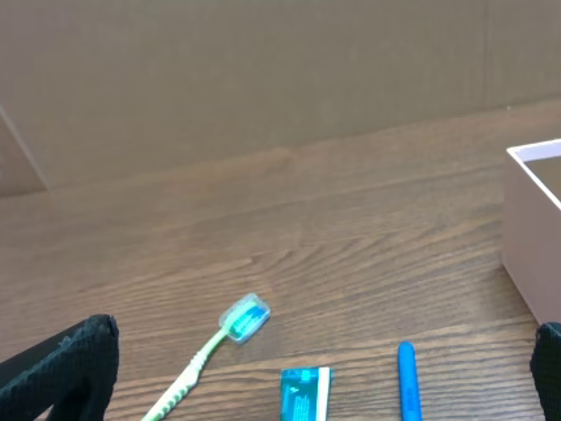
- how far in front of the tool tip is the toothbrush near (243, 318), along the approach
No need to be exact. Use a full sentence.
- Moving straight along its axis, the tool tip reaches the level of the toothbrush near (243, 318) after 18 centimetres.
- side-to-side offset of the toothbrush near (243, 318) from fingertips
No need to be exact. Use a full sentence.
- The left/right displacement of the toothbrush near (243, 318) relative to the tool tip is 6 centimetres left.
